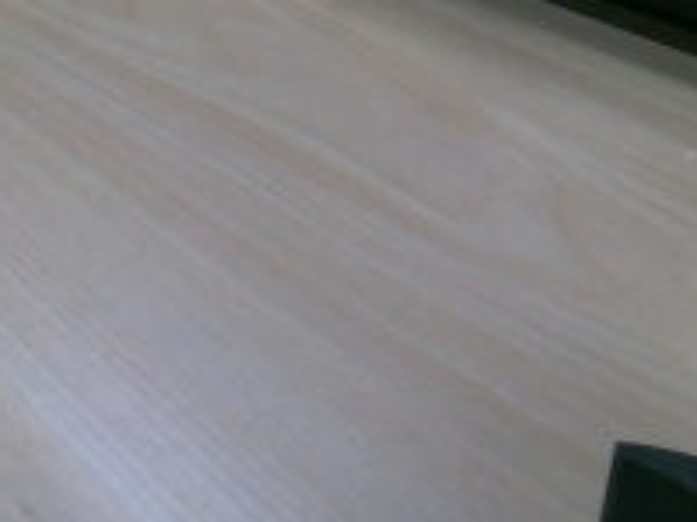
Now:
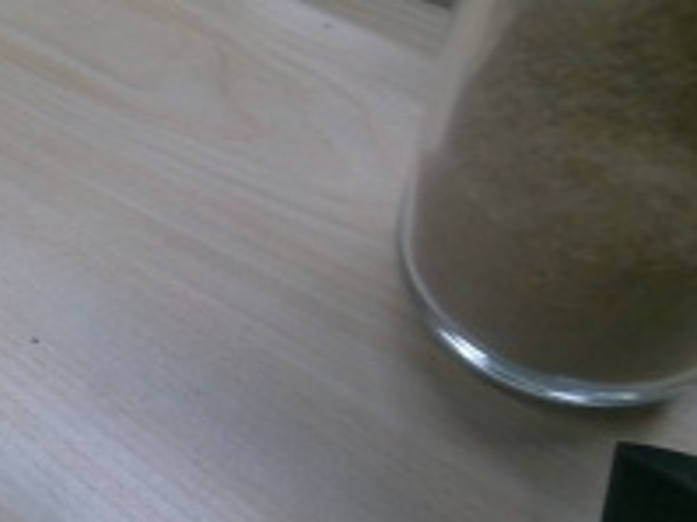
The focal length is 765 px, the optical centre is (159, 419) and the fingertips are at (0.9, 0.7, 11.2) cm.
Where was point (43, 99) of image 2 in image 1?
[331, 223]
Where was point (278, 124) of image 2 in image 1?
[643, 284]
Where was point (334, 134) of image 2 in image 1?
out of view
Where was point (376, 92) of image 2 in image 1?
out of view
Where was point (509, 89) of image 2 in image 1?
out of view
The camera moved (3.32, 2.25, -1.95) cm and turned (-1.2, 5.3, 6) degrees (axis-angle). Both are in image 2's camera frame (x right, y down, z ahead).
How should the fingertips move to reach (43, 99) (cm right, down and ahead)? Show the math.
Same point in image 1: (331, 223)
Lens distortion: small
With the camera's turn undone = (331, 223) rotated by (1.2, -5.3, -6) degrees = (237, 196)
Shift in x = 237 - 43 = 194 px
Pixels from centre = 237 - 159 = 78 px
Depth = (focal length × move right - pixels from centre × move ahead) / shift = (765 × 3.32 - 78 × (-1.95)) / 194 = (2539.8 - (-152.1)) / 194 = 2691.9 / 194 = 13.9 cm
Right of the camera = (x - centre x) × depth / focal length = (43 - 159) × 13.9 / 765 = -2.1 cm
Down from the camera = (y - centre y) × depth / focal length = (99 - 419) × 13.9 / 765 = -5.8 cm
From the fingertips = (right, down, depth) - fingertips = (-2.1, -5.8, 13.9) - (0.9, 0.7, 11.2) = (-3.0, -6.5, 2.7) cm
Is that point where the fingertips would close? no
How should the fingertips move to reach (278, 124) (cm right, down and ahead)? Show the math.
Same point in image 1: (643, 284)
Lens distortion: small
With the camera's turn undone = (643, 284) rotated by (1.2, -5.3, -6) degrees = (535, 231)
Shift in x = 535 - 278 = 257 px
Pixels from centre = 535 - 159 = 376 px
Depth = (focal length × move right - pixels from centre × move ahead) / shift = (765 × 3.32 - 376 × (-1.95)) / 257 = (2539.8 - (-733.2)) / 257 = 3273 / 257 = 12.7 cm
Right of the camera = (x - centre x) × depth / focal length = (278 - 159) × 12.7 / 765 = 2.0 cm
Down from the camera = (y - centre y) × depth / focal length = (124 - 419) × 12.7 / 765 = -4.9 cm
From the fingertips = (right, down, depth) - fingertips = (2.0, -4.9, 12.7) - (0.9, 0.7, 11.2) = (1.1, -5.6, 1.5) cm
Is that point where the fingertips would close? no
